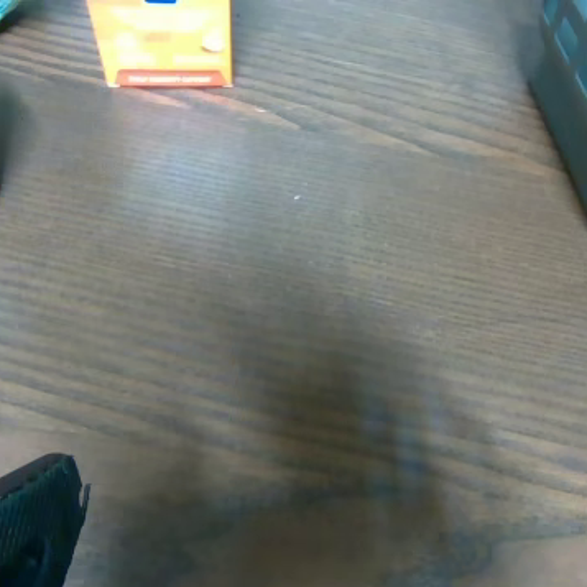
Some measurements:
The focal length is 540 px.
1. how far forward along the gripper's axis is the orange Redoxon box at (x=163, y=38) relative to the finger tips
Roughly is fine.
23 cm
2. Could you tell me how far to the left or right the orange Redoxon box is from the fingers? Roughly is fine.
9 cm left
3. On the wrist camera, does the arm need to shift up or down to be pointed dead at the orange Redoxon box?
up
